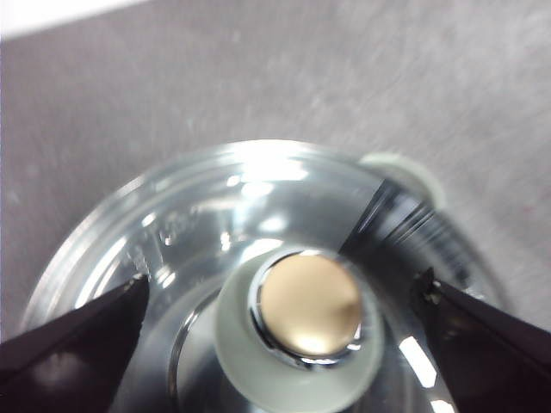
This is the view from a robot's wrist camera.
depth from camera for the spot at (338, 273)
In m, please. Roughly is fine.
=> Approx. 0.16 metres.
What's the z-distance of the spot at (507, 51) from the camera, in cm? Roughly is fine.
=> Approx. 60 centimetres.
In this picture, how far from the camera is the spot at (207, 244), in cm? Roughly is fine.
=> Approx. 26 centimetres.
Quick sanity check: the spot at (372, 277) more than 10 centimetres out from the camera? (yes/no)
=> Yes.
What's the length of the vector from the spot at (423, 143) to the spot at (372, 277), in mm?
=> Approx. 259 millimetres.
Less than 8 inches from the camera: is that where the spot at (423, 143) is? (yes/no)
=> No.
